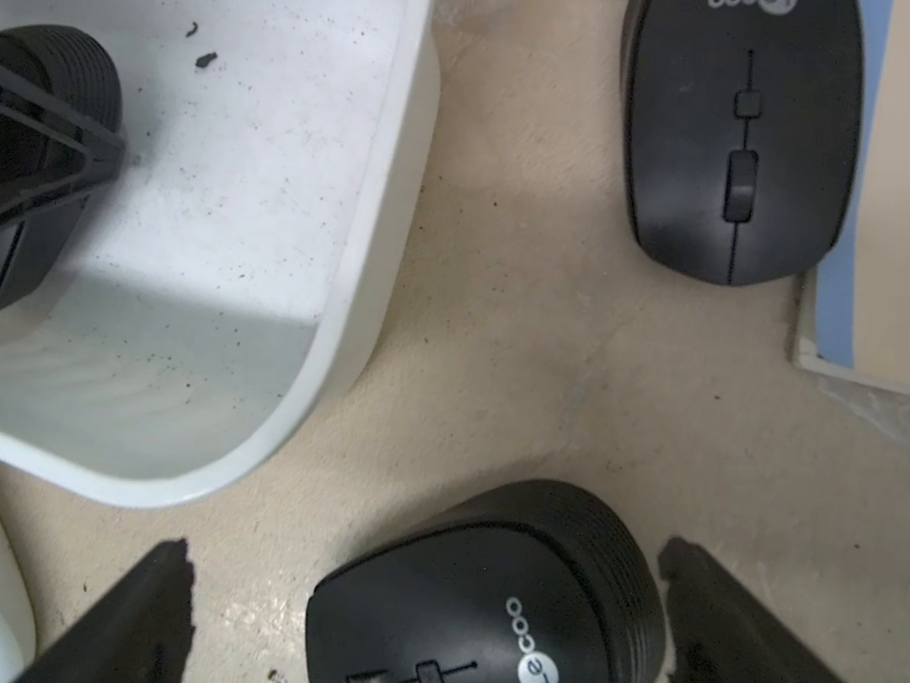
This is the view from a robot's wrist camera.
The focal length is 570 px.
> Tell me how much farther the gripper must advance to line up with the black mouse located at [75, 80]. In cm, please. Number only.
13.2
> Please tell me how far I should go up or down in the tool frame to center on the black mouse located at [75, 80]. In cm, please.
up: 5.2
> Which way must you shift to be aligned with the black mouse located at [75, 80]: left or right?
left
